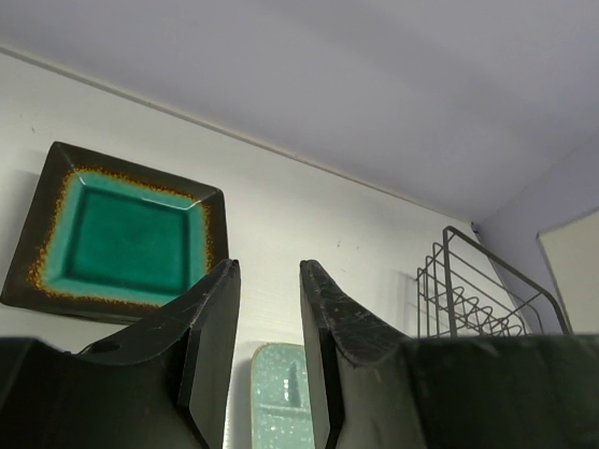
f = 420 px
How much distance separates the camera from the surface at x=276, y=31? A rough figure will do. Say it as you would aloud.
six hundred forty-nine millimetres
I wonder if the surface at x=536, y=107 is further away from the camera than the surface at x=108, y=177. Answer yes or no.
yes
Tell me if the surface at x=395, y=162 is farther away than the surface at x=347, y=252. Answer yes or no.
yes
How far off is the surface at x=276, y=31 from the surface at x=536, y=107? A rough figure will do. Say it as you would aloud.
five hundred thirty-three millimetres
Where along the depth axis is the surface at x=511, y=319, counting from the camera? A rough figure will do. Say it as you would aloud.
eight hundred fifty-eight millimetres
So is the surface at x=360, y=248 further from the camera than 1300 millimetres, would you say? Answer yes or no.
no
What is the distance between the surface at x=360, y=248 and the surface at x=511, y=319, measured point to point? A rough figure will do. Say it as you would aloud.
three hundred seventy-eight millimetres
